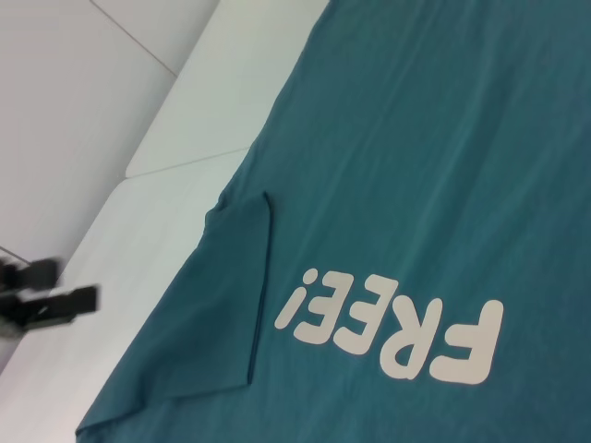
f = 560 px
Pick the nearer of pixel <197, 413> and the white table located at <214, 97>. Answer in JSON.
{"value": "pixel <197, 413>"}
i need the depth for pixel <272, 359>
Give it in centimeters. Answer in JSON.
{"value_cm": 39.9}
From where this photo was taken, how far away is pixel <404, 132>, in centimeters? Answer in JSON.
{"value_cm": 43.9}
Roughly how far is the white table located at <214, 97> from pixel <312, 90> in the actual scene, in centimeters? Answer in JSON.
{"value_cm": 23.3}
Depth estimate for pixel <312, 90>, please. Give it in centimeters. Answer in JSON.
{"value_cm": 58.5}
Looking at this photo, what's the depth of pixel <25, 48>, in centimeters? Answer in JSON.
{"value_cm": 80.9}
